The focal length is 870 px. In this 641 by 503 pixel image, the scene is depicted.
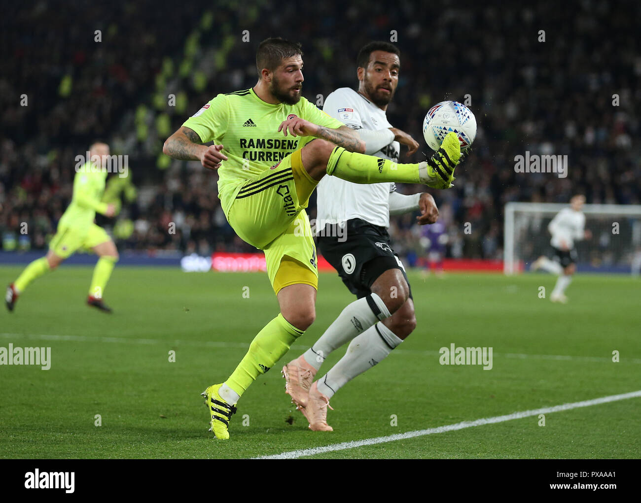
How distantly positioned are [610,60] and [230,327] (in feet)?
68.0

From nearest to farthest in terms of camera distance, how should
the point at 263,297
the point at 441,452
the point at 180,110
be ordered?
the point at 441,452, the point at 263,297, the point at 180,110

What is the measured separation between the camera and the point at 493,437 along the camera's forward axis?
4.93 metres

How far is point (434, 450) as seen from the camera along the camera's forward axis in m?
4.54

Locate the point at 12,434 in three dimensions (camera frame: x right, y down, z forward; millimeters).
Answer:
(-1694, 1008, 4801)

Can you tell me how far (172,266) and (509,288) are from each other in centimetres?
1261

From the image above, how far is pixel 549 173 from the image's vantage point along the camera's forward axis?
88.9 ft

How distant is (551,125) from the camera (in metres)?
26.9

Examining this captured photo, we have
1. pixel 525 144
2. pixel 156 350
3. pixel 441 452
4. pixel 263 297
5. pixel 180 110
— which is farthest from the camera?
pixel 180 110

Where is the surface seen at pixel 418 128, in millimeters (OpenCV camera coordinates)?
(3025, -3775, 26875)

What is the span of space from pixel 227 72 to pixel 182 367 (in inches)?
962

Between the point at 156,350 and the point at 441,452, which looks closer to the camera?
the point at 441,452

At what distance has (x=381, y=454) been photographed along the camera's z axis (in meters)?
4.35

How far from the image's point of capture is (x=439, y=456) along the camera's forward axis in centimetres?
435

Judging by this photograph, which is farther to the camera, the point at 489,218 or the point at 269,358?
the point at 489,218

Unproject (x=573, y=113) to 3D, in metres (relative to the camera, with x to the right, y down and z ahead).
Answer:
(7.90, -4.32, 27.27)

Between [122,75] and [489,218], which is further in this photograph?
[122,75]

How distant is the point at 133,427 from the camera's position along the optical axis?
513 centimetres

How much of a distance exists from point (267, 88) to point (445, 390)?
9.51ft

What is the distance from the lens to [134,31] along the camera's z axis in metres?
33.9

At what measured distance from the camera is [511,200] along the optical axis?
2755 cm

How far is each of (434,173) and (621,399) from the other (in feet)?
9.49

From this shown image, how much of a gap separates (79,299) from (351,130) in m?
11.4
